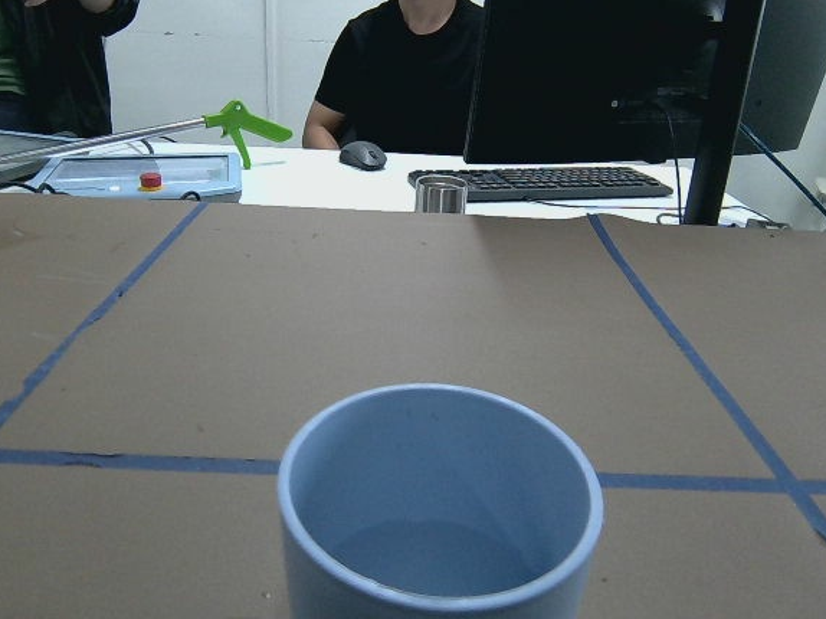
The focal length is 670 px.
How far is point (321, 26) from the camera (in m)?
2.43
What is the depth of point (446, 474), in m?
0.20
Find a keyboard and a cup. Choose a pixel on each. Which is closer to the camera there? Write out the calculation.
Keyboard: pixel (556, 183), depth ≈ 114.8 cm
Cup: pixel (435, 500), depth ≈ 20.7 cm
Comparison: 20.7 < 114.8
Closer: cup
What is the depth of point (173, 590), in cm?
25.2
